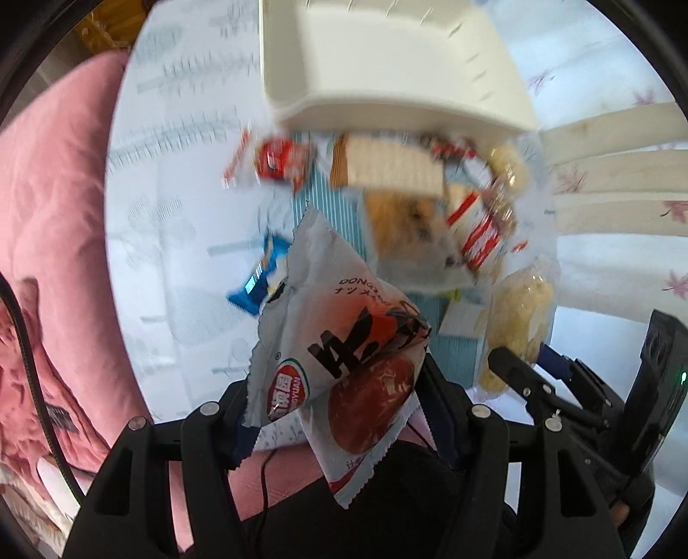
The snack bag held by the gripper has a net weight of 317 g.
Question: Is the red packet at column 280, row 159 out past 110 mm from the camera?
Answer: yes

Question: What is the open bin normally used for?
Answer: Holding or storing things

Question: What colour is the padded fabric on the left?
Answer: The padded fabric on the left is pink.

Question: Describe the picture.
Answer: A black gripper holds a printed snack bag above a table with a patterned cover, where other wrapped snacks lie beside an open white bin.

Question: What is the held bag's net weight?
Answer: 317 g

